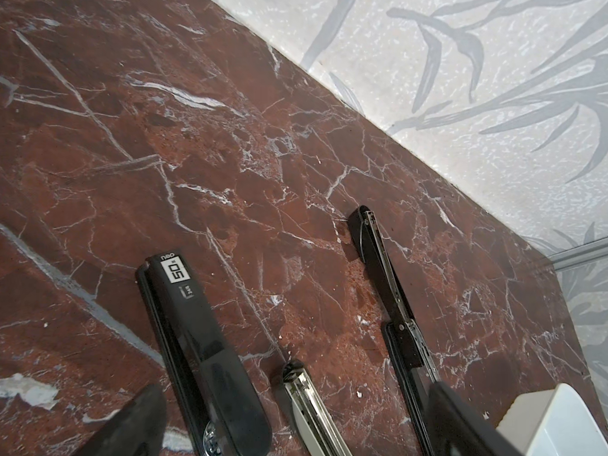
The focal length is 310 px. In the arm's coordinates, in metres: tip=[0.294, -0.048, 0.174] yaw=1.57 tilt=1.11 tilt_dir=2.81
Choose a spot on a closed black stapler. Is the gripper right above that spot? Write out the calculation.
Closed black stapler: at (210, 364)
Where the gripper would land: (164, 415)
Gap right in the image ≈ 0.012 m
Gap up in the image ≈ 0.026 m
Image right, in the arm's axes = (cos(yaw), sin(yaw)) = (cos(1.57), sin(1.57)) = (0.001, 1.000)
Image up, in the arm's axes = (-sin(yaw), cos(yaw)) = (-1.000, 0.001)
Move = gap right × image right + gap up × image up = 0.012 × (0.001, 1.000) + 0.026 × (-1.000, 0.001) = (-0.026, 0.012) m
Target = tip + move = (0.294, -0.048) + (-0.026, 0.012) = (0.268, -0.036) m
Length of the move = √((-0.026)² + 0.012²) = 0.029 m
Lined up (within 0.02 m)? 0.029 ≥ 0.02, so no
